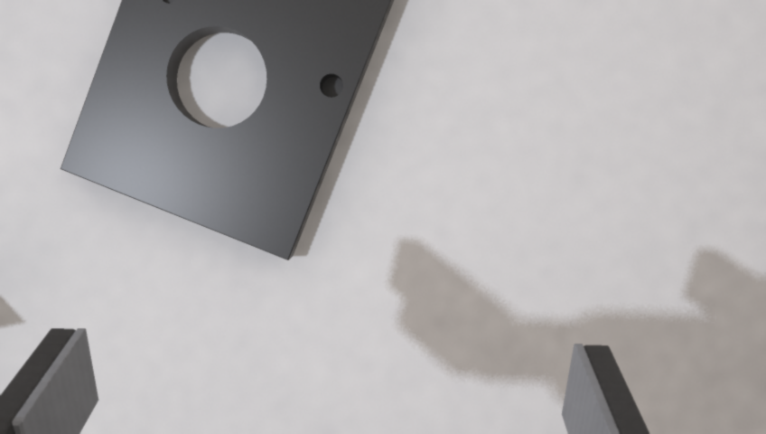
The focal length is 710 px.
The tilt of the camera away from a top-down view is 4°.
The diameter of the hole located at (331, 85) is 1.0 cm.
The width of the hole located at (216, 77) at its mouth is 4.2 cm.
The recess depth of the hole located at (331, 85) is 1.2 cm.
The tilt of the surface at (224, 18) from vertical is 90°.
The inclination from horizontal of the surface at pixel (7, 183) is 0°.
